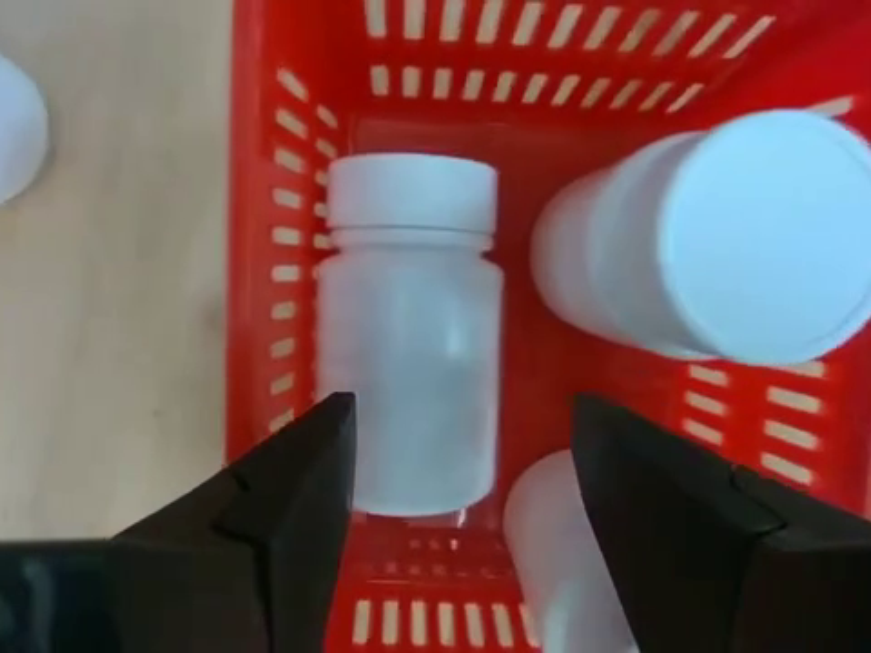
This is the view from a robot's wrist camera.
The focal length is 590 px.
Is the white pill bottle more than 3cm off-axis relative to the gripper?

No

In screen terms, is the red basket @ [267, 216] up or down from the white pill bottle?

Up

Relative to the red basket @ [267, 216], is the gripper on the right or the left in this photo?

Right

